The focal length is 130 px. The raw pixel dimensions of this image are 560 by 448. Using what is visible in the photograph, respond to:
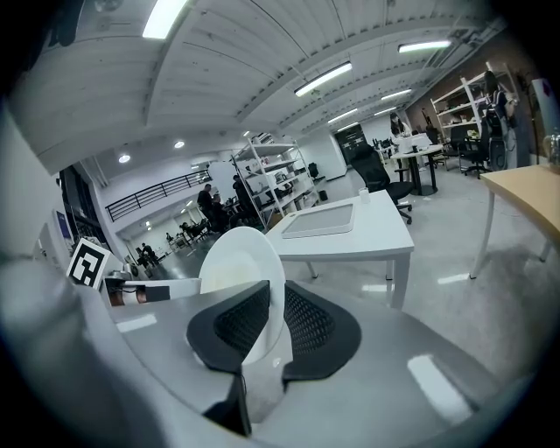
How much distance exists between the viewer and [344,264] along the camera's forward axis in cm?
124.2

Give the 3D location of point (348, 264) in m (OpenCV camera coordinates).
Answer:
(0.694, 0.461, 1.218)

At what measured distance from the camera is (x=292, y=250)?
556 millimetres

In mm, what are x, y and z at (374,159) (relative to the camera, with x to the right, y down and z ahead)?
(1307, -837, 1525)

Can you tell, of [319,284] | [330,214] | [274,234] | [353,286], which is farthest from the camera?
[319,284]

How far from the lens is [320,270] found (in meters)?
1.326

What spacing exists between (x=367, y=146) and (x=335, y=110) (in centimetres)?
396.8

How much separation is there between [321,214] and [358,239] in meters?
0.324

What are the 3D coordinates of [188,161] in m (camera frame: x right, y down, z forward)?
(-5.341, -3.374, 6.383)

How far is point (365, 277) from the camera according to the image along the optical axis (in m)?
0.980

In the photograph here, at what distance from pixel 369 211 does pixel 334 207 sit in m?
0.206

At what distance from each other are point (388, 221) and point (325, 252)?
0.268 metres

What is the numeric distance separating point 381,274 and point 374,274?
0.053 metres

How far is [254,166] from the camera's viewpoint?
7.443 feet

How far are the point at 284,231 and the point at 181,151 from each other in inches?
298.78

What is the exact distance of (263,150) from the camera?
100.36 inches

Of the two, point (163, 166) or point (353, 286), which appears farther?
point (163, 166)

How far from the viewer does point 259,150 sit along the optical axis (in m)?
2.372

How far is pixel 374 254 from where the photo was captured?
34.2 centimetres

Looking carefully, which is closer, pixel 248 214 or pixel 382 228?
pixel 382 228

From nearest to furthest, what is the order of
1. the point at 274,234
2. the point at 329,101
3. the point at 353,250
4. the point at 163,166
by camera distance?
the point at 353,250, the point at 274,234, the point at 329,101, the point at 163,166

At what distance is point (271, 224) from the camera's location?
254.1 centimetres
